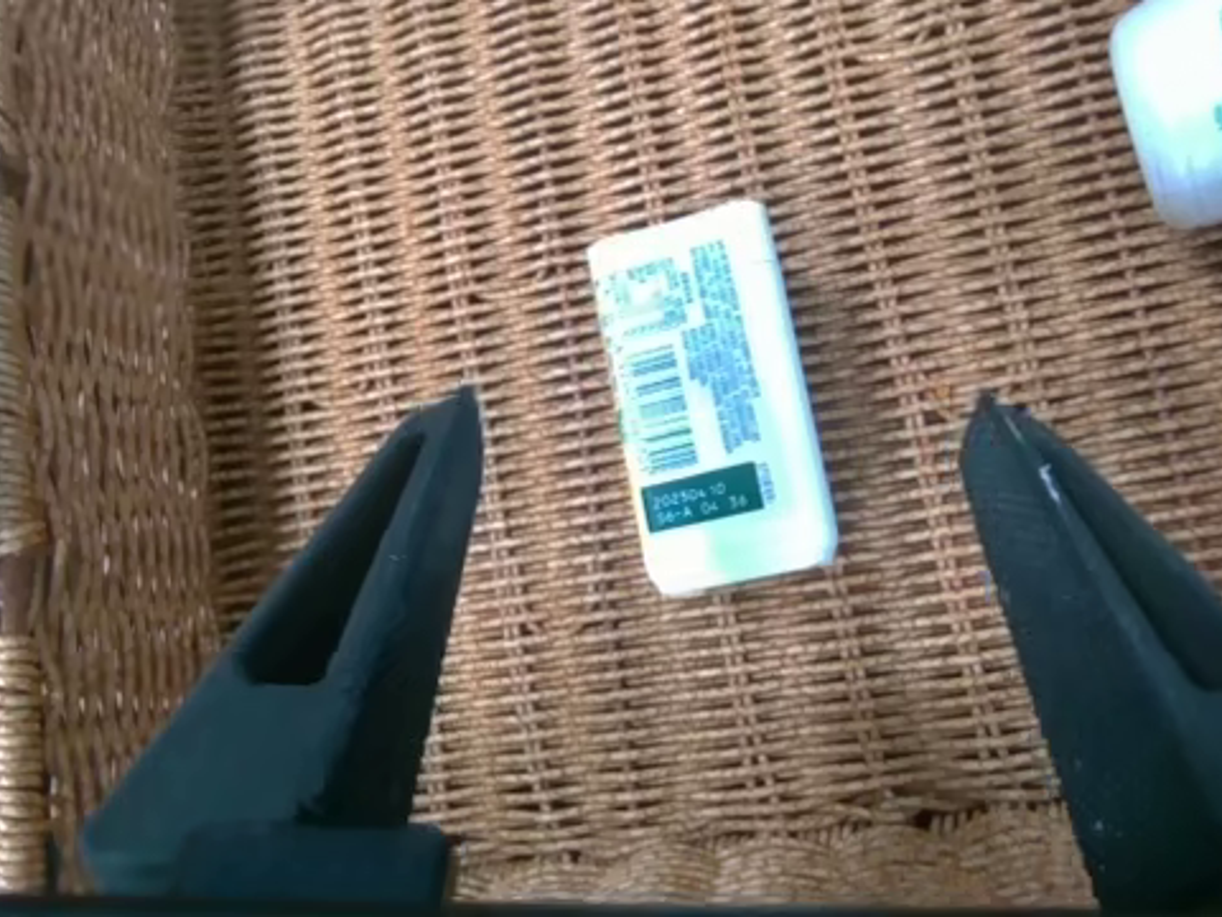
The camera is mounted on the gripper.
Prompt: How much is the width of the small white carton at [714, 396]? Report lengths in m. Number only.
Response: 0.041

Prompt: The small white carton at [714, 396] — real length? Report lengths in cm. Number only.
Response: 7.9

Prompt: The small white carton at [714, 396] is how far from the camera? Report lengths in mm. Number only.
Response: 177

